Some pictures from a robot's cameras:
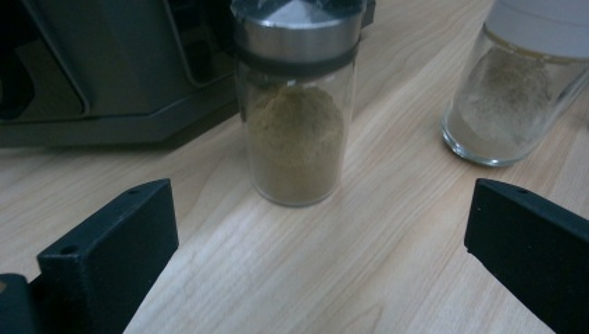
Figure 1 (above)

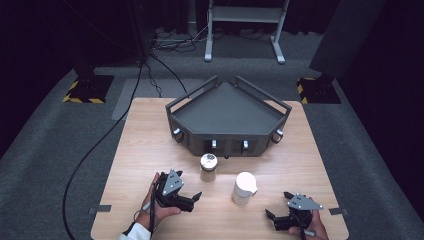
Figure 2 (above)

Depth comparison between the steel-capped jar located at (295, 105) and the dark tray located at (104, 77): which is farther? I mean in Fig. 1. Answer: the dark tray
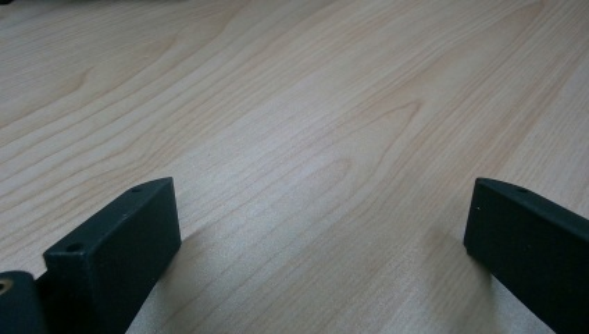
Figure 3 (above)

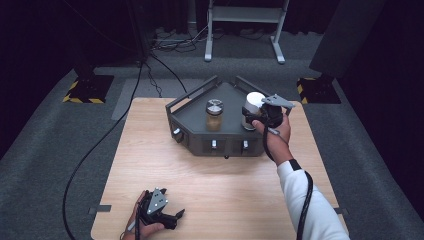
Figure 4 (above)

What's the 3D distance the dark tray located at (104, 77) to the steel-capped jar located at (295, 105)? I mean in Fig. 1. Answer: 0.102 metres
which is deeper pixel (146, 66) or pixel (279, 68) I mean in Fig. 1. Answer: pixel (146, 66)
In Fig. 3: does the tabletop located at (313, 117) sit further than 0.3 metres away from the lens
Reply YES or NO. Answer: NO
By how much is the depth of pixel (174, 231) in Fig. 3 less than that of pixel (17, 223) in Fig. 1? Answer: 0.082 metres
